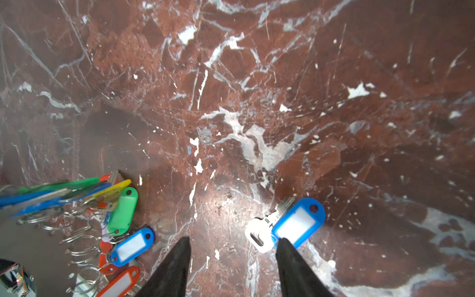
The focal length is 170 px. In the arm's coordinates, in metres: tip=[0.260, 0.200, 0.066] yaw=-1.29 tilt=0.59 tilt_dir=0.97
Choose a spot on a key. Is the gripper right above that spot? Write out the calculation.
Key: pixel (259, 227)
Going straight down, the gripper lands at: (255, 208)
Gap right in the picture ≈ 0.004 m
Gap up in the picture ≈ -0.015 m
Picture right, in the arm's axes = (cos(yaw), sin(yaw)) = (cos(-1.29), sin(-1.29)) = (0.277, -0.961)
Picture up, in the arm's axes = (-sin(yaw), cos(yaw)) = (0.961, 0.277)
Move = gap right × picture right + gap up × picture up = 0.004 × (0.277, -0.961) + (-0.015) × (0.961, 0.277) = (-0.013, -0.008) m
Goal = tip + move = (0.260, 0.200) + (-0.013, -0.008) = (0.247, 0.192) m
Length of the move = √((-0.013)² + (-0.008)²) = 0.015 m
Lined up (within 0.02 m)? 0.015 < 0.02, so yes
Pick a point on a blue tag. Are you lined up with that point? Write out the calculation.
Blue tag: pixel (304, 219)
Going straight down, the gripper lands at: (255, 208)
Gap right in the picture ≈ 0.040 m
Gap up in the picture ≈ 0.000 m
Picture right, in the arm's axes = (cos(yaw), sin(yaw)) = (cos(-1.29), sin(-1.29)) = (0.277, -0.961)
Picture up, in the arm's axes = (-sin(yaw), cos(yaw)) = (0.961, 0.277)
Move = gap right × picture right + gap up × picture up = 0.040 × (0.277, -0.961) + 0.000 × (0.961, 0.277) = (0.011, -0.038) m
Goal = tip + move = (0.260, 0.200) + (0.011, -0.038) = (0.271, 0.162) m
Length of the move = √(0.011² + (-0.038)²) = 0.040 m
Lined up (within 0.02 m)? 0.040 ≥ 0.02, so no
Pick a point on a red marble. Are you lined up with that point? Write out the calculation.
Red marble: pixel (144, 91)
Going straight down, the gripper lands at: (255, 208)
Gap right in the picture ≈ -0.128 m
Gap up in the picture ≈ 0.111 m
Picture right, in the arm's axes = (cos(yaw), sin(yaw)) = (cos(-1.29), sin(-1.29)) = (0.277, -0.961)
Picture up, in the arm's axes = (-sin(yaw), cos(yaw)) = (0.961, 0.277)
Move = gap right × picture right + gap up × picture up = -0.128 × (0.277, -0.961) + 0.111 × (0.961, 0.277) = (0.071, 0.154) m
Goal = tip + move = (0.260, 0.200) + (0.071, 0.154) = (0.331, 0.354) m
Length of the move = √(0.071² + 0.154²) = 0.170 m
Lined up (within 0.02 m)? 0.170 ≥ 0.02, so no
